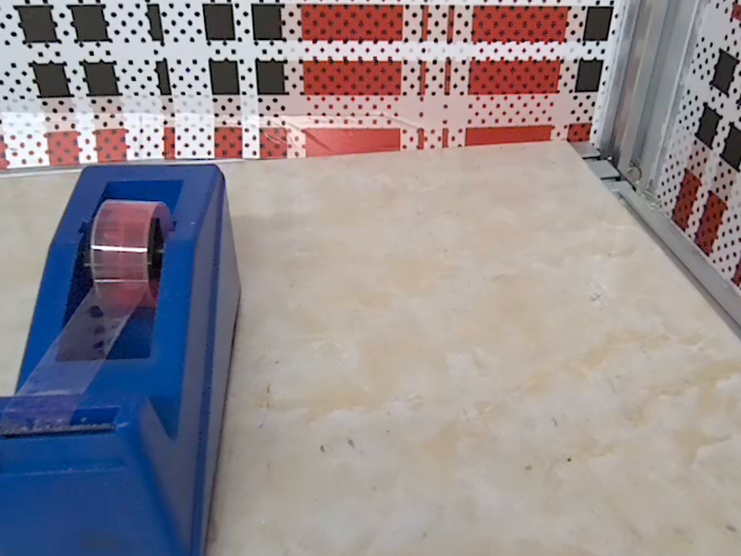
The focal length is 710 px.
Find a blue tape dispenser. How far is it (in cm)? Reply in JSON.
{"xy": [96, 451], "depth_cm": 19.6}
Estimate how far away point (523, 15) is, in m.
0.486
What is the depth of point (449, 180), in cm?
46.9
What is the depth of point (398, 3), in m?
0.471
